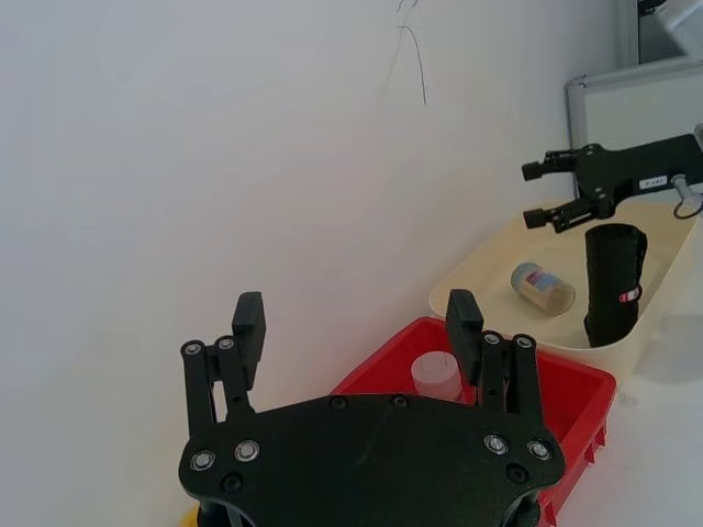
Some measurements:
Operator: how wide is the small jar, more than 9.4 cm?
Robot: no
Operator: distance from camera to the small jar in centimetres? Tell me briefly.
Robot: Looks like 58.6 cm.
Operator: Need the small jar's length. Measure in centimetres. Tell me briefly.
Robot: close to 9.2 cm
